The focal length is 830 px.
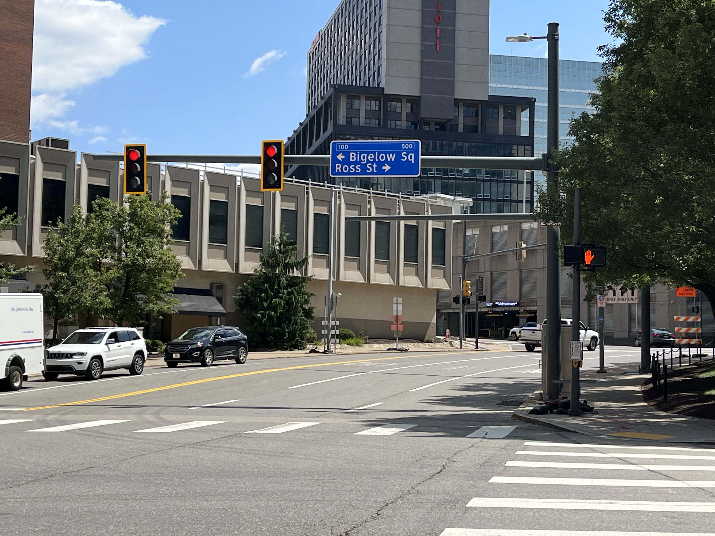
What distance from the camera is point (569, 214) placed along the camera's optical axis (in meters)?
20.8

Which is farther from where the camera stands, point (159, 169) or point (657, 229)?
point (159, 169)

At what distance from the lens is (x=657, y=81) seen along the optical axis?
16.5m

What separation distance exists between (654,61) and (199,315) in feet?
130

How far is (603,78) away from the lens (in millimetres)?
22656

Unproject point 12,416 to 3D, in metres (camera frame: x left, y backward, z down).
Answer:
(6.92, -16.62, 2.98)

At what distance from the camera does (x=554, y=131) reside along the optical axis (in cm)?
1939

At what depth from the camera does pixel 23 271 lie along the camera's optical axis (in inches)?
1459

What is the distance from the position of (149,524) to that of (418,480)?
3501mm

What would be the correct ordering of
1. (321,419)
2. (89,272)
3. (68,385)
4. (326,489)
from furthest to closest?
(89,272) > (68,385) > (321,419) > (326,489)

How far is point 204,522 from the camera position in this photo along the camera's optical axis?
6.97m

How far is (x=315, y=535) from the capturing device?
259 inches

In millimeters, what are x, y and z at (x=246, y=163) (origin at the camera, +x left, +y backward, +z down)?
(2545, -19031, -2395)

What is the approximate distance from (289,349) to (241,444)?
127ft

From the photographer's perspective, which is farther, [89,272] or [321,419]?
[89,272]

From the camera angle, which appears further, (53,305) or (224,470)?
(53,305)

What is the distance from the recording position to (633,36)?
1936 centimetres

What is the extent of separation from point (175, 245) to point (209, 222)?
2889mm

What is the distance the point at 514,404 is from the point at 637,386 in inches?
245

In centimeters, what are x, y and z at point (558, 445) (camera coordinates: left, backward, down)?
(-317, -1309, 281)

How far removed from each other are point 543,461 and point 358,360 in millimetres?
30844

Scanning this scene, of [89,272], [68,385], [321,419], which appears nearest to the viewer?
[321,419]

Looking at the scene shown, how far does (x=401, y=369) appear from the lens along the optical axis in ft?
115
